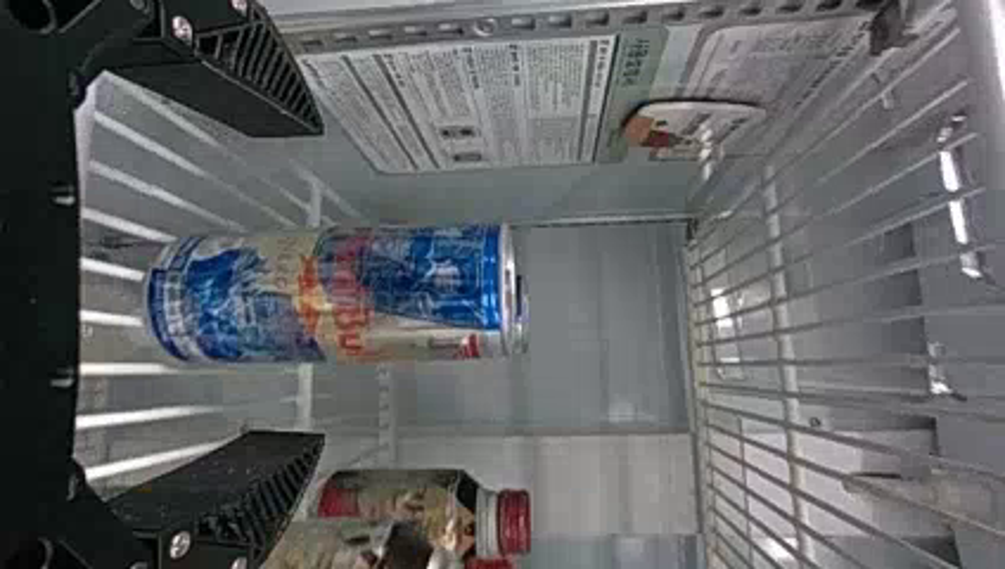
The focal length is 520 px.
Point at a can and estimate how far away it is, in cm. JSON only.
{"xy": [344, 295], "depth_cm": 18.0}
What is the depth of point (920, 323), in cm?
44.7
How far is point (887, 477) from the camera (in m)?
0.413
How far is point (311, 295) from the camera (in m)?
0.181
